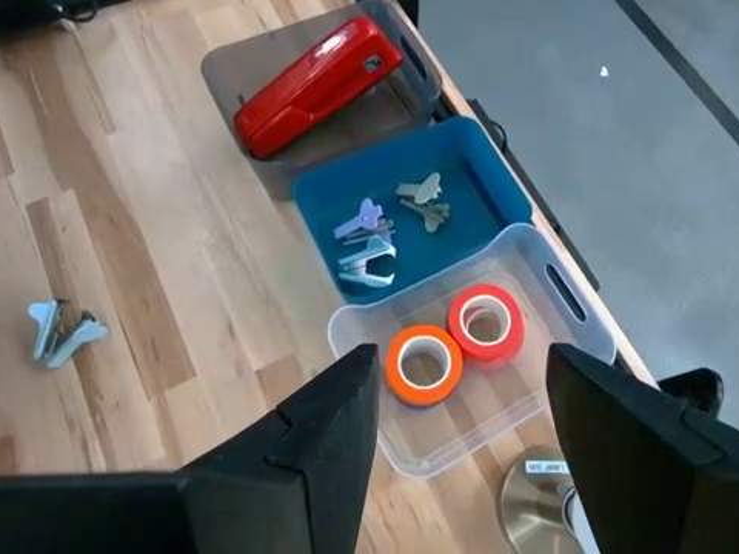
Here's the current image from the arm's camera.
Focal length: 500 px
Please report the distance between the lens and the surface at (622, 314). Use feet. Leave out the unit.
4.4
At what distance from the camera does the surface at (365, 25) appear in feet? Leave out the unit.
1.5
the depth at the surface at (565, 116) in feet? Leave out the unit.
5.3
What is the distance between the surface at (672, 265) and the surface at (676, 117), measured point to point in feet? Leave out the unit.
1.9
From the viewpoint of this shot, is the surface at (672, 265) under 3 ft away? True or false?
False.
